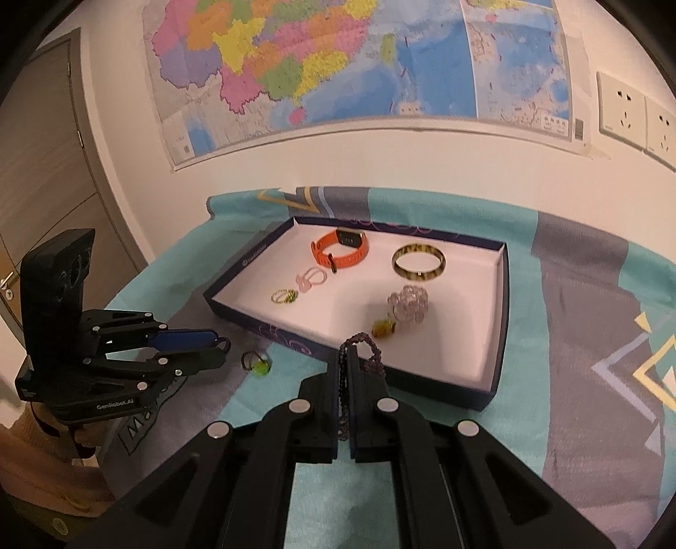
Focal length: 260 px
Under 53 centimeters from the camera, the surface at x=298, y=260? yep
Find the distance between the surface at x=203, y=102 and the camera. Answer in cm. 40.4 centimeters
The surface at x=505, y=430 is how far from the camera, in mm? 138 millimeters
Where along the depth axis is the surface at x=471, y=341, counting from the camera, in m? 0.201 meters
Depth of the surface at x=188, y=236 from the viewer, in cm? 50.8 centimeters
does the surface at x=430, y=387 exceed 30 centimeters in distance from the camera nope
